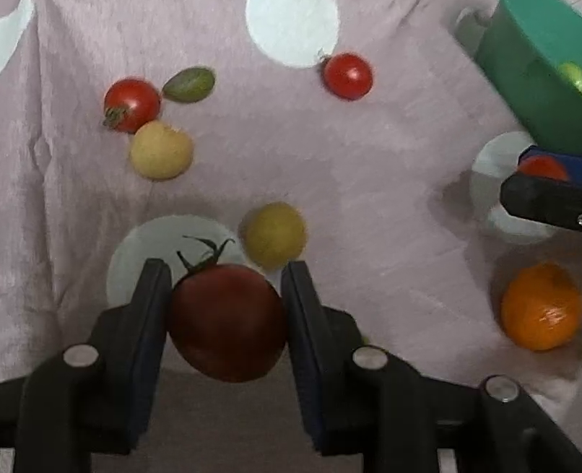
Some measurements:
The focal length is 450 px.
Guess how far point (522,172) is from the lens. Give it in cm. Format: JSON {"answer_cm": 17.7}
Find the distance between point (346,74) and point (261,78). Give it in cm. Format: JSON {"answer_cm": 5.1}
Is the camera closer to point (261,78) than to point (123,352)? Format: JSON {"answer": false}
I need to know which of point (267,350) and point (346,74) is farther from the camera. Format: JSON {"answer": "point (346,74)"}
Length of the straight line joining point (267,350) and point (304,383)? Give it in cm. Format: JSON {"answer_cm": 2.0}
